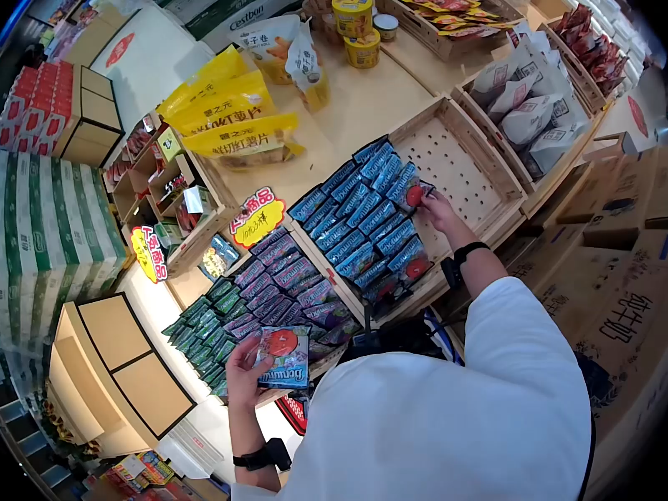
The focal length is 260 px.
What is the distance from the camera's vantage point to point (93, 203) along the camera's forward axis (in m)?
1.173

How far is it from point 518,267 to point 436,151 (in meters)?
0.457

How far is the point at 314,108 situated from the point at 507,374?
80.5 cm

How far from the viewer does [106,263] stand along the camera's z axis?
119.4 cm

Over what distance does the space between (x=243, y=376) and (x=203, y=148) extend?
575 millimetres

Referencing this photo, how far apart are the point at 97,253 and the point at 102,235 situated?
0.524 feet

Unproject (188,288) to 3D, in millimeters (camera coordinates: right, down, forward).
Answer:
(-527, 141, 820)

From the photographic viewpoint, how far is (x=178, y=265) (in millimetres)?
786

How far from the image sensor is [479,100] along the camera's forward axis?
0.577 meters

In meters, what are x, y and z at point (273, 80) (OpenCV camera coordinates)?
(-0.200, -0.580, 0.715)

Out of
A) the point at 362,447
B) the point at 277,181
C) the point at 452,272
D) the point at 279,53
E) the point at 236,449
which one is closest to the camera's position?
the point at 362,447

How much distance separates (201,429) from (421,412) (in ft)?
7.283

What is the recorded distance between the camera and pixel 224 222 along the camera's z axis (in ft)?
2.503

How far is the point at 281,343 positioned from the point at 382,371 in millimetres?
210

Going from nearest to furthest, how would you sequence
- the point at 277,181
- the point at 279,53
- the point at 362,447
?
the point at 362,447 → the point at 279,53 → the point at 277,181

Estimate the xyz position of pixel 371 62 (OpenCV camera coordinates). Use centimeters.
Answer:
(12.9, -62.1, 67.7)

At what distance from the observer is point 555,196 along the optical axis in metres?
0.765

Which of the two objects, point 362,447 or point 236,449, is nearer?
point 362,447

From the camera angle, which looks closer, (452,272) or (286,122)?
(452,272)

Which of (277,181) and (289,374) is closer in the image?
(289,374)

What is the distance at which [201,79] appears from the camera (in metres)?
0.560

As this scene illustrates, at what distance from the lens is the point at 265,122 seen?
566mm

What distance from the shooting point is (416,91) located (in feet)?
2.309
